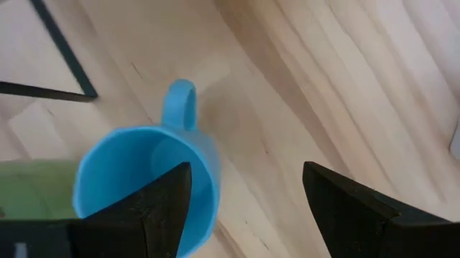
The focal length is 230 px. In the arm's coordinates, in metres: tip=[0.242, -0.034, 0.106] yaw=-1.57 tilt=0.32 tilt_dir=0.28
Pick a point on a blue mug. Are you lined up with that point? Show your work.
Blue mug: pixel (128, 166)
Spot straight below the gripper: (249, 142)
Error right in the picture: about -0.100 m
Error up in the picture: about -0.017 m
Picture right, in the arm's axes = (cos(yaw), sin(yaw)) = (cos(-1.57), sin(-1.57)) = (0.001, -1.000)
Picture up, in the arm's axes = (-sin(yaw), cos(yaw)) = (1.000, 0.001)
Move = error right * picture right + error up * picture up = -0.100 * (0.001, -1.000) + (-0.017) * (1.000, 0.001) = (-0.017, 0.100) m
New position = tip + move = (0.242, -0.034) + (-0.017, 0.100) = (0.225, 0.066) m
Distance to move = sqrt((-0.017)^2 + 0.100^2) = 0.101 m
Lined up (within 0.02 m)? 0.101 >= 0.02, so no
